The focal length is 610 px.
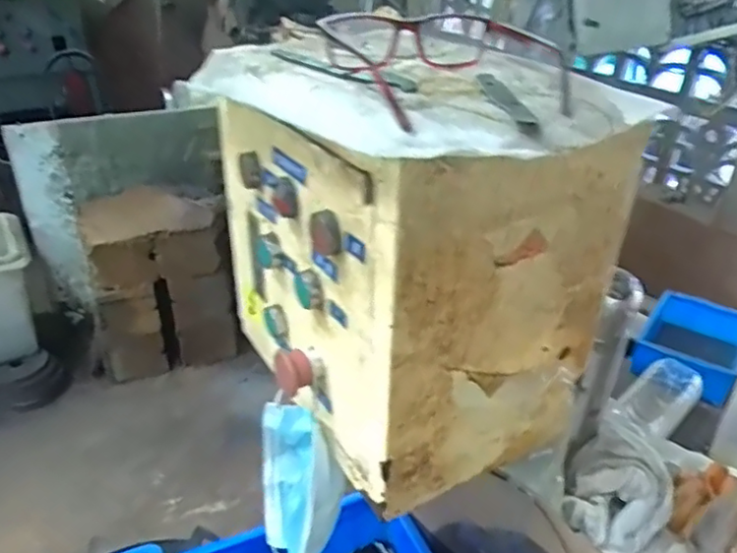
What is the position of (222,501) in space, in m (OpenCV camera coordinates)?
(-0.406, 0.626, 1.691)

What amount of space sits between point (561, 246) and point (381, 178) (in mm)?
154

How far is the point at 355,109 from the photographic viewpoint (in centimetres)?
36.1

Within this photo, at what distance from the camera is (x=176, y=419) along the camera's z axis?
6.216 feet

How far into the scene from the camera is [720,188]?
2.510 meters

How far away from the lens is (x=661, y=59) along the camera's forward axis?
255.1 centimetres

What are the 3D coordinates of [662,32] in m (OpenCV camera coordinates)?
(1.099, -0.909, 2.317)

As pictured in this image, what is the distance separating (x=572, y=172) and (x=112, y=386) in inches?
78.69

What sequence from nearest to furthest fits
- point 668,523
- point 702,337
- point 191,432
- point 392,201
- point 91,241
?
point 392,201, point 668,523, point 702,337, point 191,432, point 91,241

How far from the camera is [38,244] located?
7.749ft

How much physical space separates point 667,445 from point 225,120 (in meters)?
0.579

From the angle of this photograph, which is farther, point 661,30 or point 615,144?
point 661,30

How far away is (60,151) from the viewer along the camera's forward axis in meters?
2.107

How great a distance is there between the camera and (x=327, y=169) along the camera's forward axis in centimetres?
38.4

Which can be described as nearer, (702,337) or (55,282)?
(702,337)

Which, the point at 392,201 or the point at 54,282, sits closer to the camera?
the point at 392,201

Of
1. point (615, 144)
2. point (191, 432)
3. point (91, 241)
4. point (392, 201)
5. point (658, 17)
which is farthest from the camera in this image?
point (658, 17)

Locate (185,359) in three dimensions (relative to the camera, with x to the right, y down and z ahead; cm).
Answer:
(-64.5, 29.3, 214.5)

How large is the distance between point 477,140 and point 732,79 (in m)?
2.513

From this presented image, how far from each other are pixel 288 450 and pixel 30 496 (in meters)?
1.468

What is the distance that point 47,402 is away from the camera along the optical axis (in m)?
1.991

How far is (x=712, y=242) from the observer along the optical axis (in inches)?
99.88

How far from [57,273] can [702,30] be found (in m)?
2.587
